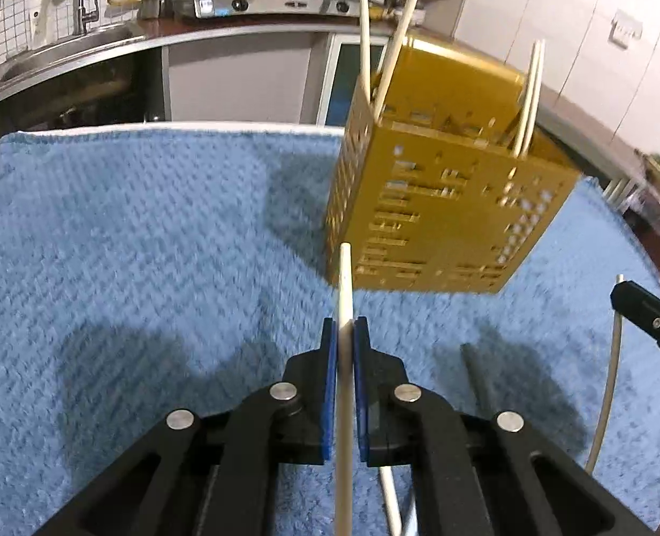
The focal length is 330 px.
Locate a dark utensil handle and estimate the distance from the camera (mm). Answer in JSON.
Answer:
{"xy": [473, 372], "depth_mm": 210}

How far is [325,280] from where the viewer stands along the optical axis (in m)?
0.240

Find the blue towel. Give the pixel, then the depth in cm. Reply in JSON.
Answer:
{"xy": [104, 254], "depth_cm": 21.4}

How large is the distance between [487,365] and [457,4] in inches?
72.82

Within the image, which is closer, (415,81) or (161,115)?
(415,81)

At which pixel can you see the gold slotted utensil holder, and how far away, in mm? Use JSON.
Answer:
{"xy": [441, 206], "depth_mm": 184}

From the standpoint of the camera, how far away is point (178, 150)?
310 millimetres

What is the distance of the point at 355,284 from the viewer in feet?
0.776

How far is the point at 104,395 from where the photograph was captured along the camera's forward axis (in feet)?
0.505

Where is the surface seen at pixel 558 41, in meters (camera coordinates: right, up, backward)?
(1.039, 1.020, -0.969)

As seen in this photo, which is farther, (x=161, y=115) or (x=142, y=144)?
(x=161, y=115)

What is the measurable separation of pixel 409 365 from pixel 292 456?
0.503 ft

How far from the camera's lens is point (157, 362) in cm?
17.7

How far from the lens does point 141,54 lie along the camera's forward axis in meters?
0.684

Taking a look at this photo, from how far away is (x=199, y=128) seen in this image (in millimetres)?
340

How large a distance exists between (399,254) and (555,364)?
6.74 inches

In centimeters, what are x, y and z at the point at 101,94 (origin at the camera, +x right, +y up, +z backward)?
(-65.5, 47.4, -67.1)

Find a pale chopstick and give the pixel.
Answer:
[344, 281]

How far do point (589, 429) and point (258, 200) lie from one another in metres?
0.351

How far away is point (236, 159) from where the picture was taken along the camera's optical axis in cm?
31.4

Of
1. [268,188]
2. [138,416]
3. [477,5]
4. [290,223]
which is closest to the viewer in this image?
[138,416]
